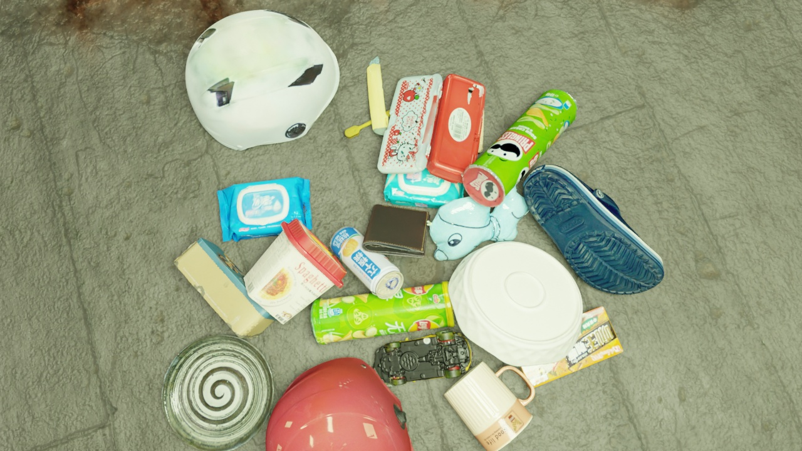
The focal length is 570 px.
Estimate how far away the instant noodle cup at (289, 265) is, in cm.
87.8
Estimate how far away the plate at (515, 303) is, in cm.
84.8
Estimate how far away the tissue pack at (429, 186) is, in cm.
93.8
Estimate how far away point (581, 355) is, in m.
0.868
